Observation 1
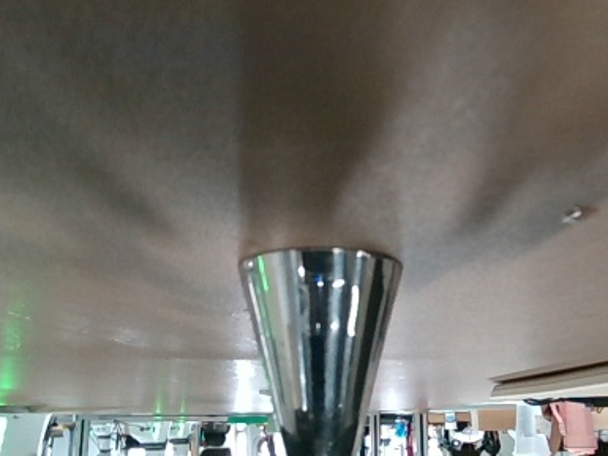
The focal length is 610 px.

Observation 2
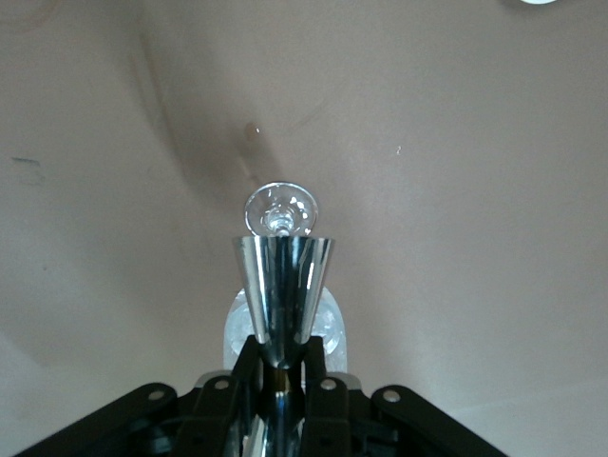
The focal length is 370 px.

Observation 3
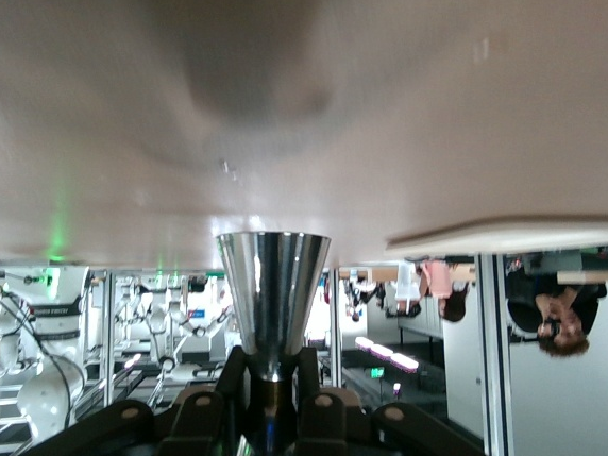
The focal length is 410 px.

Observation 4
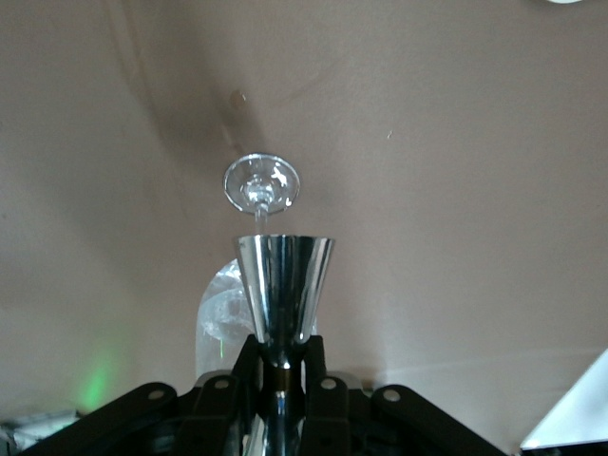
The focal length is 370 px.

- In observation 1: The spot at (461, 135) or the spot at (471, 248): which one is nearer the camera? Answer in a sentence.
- The spot at (461, 135) is nearer the lens.
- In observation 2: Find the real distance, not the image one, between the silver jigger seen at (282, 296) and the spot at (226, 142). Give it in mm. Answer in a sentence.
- They're about 207 mm apart.
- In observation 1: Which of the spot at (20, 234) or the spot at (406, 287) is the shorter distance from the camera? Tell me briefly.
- The spot at (20, 234).
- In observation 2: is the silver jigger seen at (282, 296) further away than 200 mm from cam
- No.
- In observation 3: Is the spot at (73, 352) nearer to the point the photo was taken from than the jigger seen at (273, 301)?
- No.
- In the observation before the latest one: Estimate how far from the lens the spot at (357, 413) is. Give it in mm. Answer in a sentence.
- The spot at (357, 413) sits about 120 mm away.
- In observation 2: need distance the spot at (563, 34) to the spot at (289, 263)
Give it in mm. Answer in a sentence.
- They're about 292 mm apart.
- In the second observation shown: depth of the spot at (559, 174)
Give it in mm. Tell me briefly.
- Maybe 347 mm.
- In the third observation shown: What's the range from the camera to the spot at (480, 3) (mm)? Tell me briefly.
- 82 mm from the camera.
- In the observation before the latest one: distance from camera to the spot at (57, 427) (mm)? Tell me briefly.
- 1043 mm, roughly.
